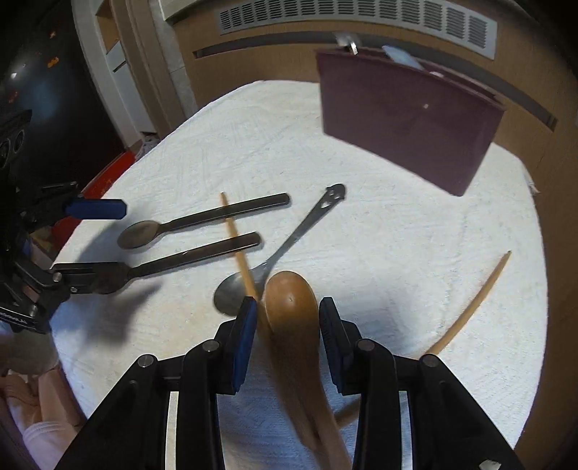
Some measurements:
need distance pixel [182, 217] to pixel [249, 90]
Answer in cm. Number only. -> 33.4
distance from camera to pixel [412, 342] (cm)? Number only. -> 10.9
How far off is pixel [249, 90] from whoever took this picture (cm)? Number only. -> 36.0
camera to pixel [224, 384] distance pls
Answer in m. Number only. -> 0.064
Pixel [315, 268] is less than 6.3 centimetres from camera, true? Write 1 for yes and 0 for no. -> 0
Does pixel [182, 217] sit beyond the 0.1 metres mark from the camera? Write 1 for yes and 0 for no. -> 1
